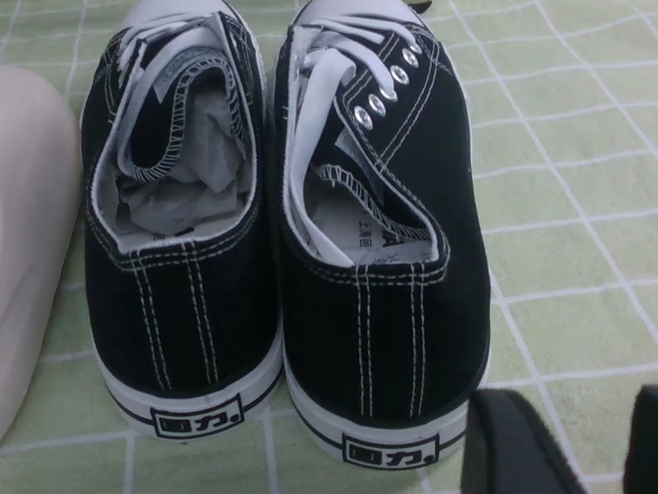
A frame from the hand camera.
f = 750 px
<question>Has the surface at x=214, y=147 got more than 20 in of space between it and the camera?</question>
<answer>No</answer>
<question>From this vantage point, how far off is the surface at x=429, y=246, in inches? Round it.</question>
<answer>9 in</answer>
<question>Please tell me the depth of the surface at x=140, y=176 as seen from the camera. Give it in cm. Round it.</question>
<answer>28 cm</answer>
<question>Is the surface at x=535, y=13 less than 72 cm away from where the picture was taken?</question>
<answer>Yes</answer>
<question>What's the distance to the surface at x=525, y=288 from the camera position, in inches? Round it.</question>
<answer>12 in</answer>
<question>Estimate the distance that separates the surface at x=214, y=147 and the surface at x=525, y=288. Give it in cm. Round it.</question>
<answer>14 cm</answer>
